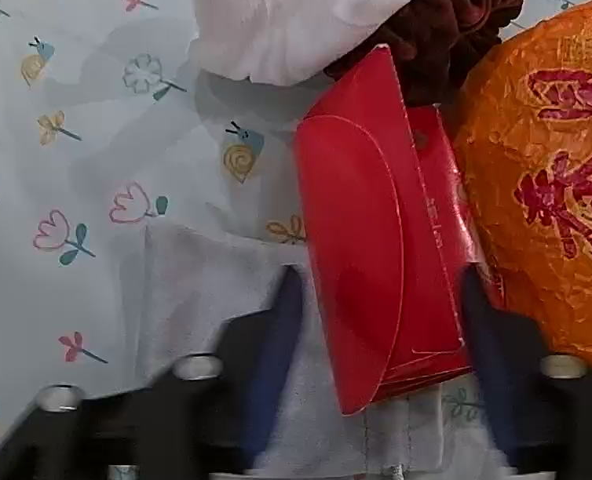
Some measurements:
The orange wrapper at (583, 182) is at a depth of 12 centimetres.
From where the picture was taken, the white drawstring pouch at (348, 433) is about 14 centimetres away.
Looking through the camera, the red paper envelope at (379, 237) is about 12 centimetres away.
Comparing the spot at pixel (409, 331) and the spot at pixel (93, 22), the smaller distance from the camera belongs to the spot at pixel (409, 331).
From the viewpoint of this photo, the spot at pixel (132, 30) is 17 centimetres away.
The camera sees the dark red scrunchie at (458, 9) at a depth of 13 centimetres.
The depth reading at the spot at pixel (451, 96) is 17 centimetres.
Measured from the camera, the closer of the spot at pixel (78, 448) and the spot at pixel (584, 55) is the spot at pixel (78, 448).
